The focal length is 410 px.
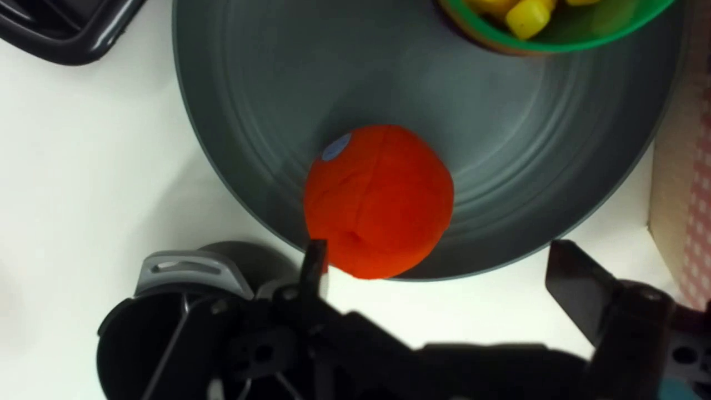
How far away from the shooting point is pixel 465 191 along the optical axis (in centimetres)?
26.0

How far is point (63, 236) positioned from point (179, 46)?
183 millimetres

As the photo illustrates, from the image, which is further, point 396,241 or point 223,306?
point 396,241

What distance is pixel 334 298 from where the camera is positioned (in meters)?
0.301

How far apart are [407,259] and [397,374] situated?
12.0cm

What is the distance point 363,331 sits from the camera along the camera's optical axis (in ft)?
0.303

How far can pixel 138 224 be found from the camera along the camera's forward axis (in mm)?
291

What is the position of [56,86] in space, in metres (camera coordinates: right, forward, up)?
(-0.192, 0.262, 0.073)

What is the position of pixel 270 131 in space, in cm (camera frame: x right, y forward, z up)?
(-5.4, 25.3, 4.3)

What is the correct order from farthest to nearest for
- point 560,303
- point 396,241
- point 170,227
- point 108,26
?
1. point 170,227
2. point 108,26
3. point 396,241
4. point 560,303

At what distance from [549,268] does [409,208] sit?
62 mm

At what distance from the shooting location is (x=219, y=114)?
0.239m

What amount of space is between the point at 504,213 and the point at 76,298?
0.323m

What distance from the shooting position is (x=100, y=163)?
0.277 meters

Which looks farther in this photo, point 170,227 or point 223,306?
point 170,227

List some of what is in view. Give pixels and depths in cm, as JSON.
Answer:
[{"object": "pot", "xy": [138, 339], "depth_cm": 24.7}]

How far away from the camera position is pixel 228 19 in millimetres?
225

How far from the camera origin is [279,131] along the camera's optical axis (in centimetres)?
25.4
